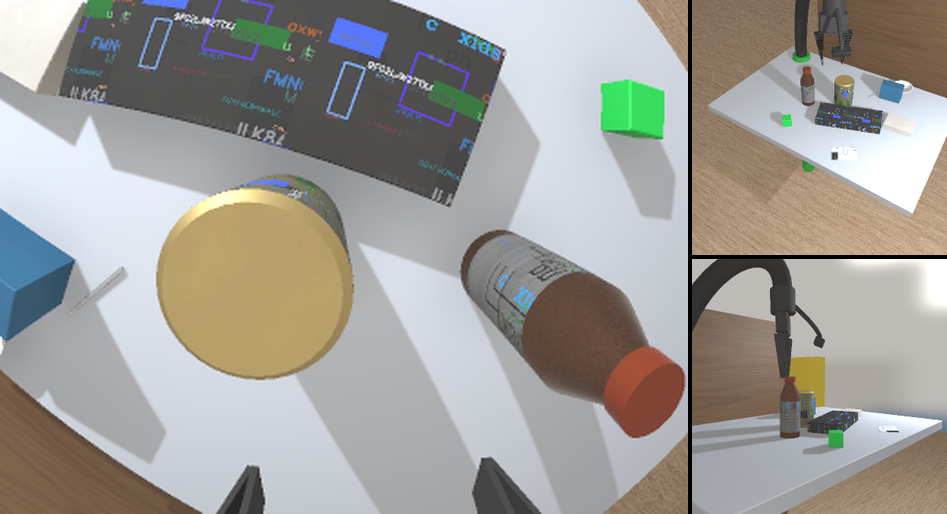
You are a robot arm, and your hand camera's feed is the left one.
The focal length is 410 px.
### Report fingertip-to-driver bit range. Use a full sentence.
The distance separating the driver bit from the fingertips is 23.0 centimeters.

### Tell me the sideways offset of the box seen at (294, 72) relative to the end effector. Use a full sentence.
Seen from the wrist camera, the box seen at (294, 72) is offset from the fingertips by 3.2 centimeters left.

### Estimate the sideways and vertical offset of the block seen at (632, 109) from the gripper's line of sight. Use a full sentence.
Along its own axes, the gripper should go toward the block seen at (632, 109) by 16.8 centimeters right and 13.9 centimeters up.

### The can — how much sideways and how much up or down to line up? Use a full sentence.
To center the can on the tool axis, the gripper moves 3.8 centimeters left and 5.4 centimeters up.

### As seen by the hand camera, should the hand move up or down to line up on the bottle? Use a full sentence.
From the wrist cam's viewpoint, getting the tool on the bottle means going up.

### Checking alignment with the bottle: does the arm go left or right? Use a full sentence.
Horizontally, the bottle is offset from the gripper to the right.

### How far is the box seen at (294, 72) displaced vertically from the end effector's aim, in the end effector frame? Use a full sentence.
According to the wrist camera, the box seen at (294, 72) sits relative to the claw's center line at 13.8 centimeters up.

